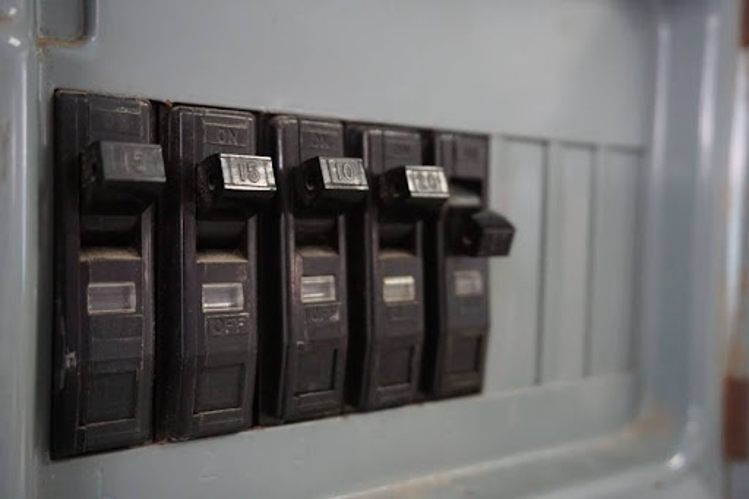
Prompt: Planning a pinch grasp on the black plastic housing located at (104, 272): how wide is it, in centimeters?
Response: 1.8 centimeters.

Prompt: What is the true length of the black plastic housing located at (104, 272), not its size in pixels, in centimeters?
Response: 6.5 centimeters.

